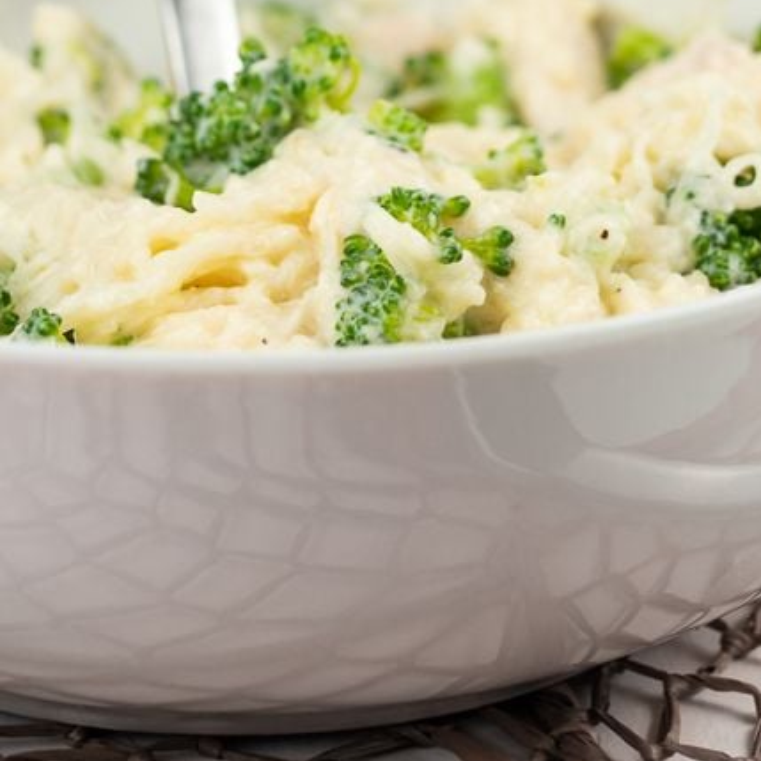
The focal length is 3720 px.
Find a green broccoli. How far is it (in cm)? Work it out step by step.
Pixel: (247, 116)
Opposite edges: (139, 190), (348, 45)
Size in pixels = sqrt((348 - 139)^2 + (190 - 45)^2) = 254 px
True size ≈ 3.1 cm
Distance from the camera = focal length * true size / size in pixels = 3720 * 3.1 / 254 = 45.4 cm
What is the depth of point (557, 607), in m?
0.391
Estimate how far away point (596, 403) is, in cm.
37.6
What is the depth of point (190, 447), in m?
0.372
